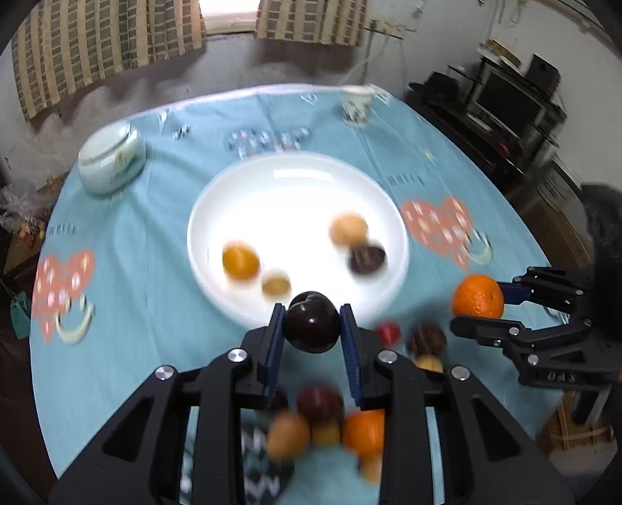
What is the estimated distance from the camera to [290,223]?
0.30 metres

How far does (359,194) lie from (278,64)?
3.030 feet

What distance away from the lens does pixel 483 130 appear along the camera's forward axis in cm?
83.7

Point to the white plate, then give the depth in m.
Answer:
(247, 186), 0.312 m

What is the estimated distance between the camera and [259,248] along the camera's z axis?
0.905 ft

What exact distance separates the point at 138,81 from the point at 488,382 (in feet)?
4.35

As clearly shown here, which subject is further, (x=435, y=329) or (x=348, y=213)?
(x=348, y=213)

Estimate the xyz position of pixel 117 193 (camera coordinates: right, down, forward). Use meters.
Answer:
(-0.317, -0.094, 0.298)

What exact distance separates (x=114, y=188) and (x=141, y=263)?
0.17 metres

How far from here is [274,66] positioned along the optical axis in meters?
0.83

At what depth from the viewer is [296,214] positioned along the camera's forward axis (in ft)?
1.01

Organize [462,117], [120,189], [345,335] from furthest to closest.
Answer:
[462,117] → [120,189] → [345,335]

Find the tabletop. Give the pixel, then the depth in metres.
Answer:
(125, 241), 0.253 metres

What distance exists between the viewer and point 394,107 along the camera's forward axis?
550 mm

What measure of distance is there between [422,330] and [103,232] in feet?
1.41

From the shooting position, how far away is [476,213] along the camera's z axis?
1.213 feet

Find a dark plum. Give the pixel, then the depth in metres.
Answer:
(310,328), 0.109 metres

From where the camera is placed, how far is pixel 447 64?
0.97 metres

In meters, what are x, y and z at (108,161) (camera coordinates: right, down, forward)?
(-0.306, -0.135, 0.254)

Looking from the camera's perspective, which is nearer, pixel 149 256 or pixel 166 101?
pixel 149 256
